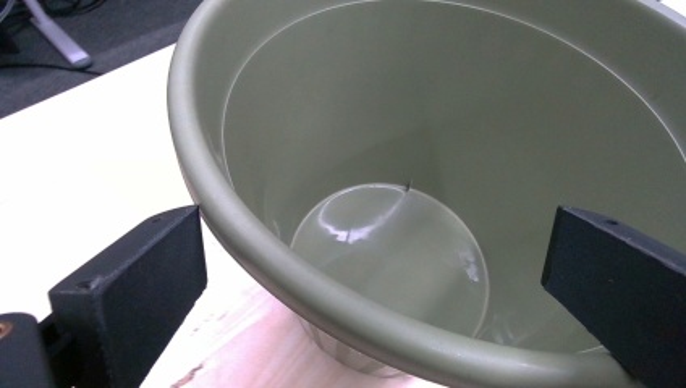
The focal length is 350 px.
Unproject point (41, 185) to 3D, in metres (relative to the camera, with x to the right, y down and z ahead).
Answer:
(-0.270, -0.007, 0.312)

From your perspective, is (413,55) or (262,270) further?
(413,55)

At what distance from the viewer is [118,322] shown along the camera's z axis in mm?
56

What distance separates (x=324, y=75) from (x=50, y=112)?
34.1 cm

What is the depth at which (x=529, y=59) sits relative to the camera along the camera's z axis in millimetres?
188

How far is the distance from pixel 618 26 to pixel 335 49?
5.42 inches

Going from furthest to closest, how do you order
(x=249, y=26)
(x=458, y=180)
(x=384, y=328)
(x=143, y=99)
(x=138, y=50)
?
(x=138, y=50)
(x=143, y=99)
(x=458, y=180)
(x=249, y=26)
(x=384, y=328)

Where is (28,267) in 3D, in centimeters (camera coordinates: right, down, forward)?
(-24.3, 5.8, 27.0)

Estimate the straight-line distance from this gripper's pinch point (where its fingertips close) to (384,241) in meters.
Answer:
0.105

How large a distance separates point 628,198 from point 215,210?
0.602 feet

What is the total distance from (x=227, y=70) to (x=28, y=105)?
1580mm

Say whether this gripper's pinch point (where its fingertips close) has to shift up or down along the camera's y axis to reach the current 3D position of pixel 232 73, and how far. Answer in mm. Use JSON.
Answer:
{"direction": "up", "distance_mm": 59}

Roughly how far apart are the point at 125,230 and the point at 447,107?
0.891ft

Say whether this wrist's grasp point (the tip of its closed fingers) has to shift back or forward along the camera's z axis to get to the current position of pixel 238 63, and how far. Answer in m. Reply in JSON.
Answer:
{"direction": "forward", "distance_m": 0.046}

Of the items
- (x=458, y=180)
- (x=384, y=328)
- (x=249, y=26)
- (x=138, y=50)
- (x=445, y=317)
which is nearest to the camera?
(x=384, y=328)

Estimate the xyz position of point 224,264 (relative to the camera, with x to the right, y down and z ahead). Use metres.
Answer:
(-0.094, 0.057, 0.282)

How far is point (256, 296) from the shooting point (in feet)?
0.884

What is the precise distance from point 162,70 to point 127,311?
42.7 cm

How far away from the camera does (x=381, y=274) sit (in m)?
0.205

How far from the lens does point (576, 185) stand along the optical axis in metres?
0.181

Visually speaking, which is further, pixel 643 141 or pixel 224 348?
pixel 224 348

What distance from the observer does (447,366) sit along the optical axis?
0.073 m

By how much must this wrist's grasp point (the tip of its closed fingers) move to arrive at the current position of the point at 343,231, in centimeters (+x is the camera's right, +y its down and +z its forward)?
(-0.9, 1.7, 10.3)

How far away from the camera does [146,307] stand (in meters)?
0.064

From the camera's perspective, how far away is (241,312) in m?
0.262

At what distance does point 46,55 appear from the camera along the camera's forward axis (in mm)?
1405

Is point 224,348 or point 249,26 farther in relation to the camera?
point 224,348
